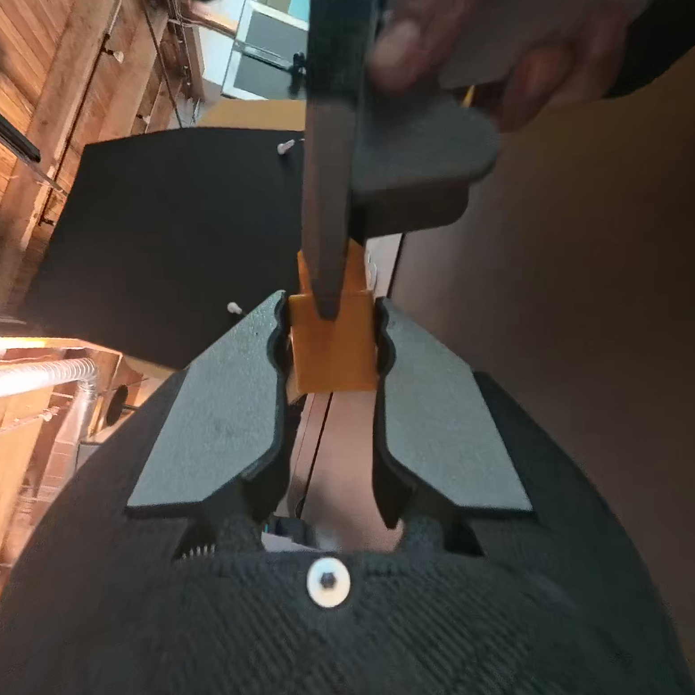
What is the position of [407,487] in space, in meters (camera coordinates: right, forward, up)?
(0.011, 0.070, -0.026)

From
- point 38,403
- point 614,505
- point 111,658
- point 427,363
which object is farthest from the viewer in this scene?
point 38,403

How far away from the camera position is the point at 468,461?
0.240 feet

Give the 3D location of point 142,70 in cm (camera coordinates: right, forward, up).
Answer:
(-273.4, 449.8, 369.8)

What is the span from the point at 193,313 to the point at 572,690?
1.281ft

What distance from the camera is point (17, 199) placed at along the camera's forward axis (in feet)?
10.73

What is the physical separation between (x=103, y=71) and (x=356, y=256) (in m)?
5.90

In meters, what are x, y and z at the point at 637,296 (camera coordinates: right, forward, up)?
(0.112, 0.143, 0.020)

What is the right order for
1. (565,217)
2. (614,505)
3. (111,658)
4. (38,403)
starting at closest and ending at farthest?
(111,658), (614,505), (565,217), (38,403)

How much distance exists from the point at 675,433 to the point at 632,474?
0.065 ft

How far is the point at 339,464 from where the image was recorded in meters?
0.42

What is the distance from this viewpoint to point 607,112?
0.590 feet

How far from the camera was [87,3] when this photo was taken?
11.123 ft

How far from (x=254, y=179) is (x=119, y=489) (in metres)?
0.39

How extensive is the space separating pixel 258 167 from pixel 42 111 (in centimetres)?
465.5

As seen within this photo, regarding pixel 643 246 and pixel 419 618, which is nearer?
pixel 419 618

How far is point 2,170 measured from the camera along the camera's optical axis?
3125 millimetres

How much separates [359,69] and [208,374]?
9.5 cm

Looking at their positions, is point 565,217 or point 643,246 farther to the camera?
point 565,217

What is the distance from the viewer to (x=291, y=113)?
39.2 cm

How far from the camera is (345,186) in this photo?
10.9 cm

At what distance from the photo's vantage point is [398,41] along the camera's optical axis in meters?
0.10
